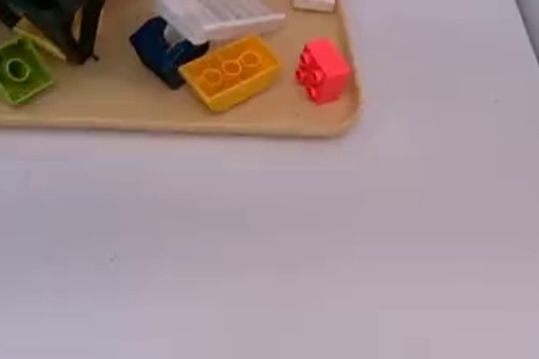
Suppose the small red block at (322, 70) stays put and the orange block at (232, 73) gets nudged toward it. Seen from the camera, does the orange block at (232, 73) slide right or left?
right
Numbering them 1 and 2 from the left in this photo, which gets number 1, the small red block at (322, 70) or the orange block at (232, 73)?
the orange block
